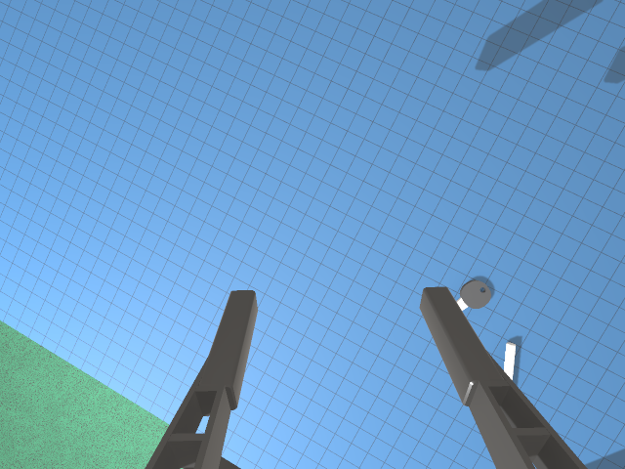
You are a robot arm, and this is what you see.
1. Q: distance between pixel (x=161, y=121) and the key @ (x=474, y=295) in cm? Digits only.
27.4
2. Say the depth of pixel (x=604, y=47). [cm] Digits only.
20.6
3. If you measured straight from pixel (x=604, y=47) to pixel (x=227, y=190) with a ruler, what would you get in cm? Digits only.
28.3
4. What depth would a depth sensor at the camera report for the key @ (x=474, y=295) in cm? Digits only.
21.7
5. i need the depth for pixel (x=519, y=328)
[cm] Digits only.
21.7
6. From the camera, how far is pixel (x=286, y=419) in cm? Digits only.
23.9
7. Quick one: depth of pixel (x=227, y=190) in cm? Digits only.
24.0
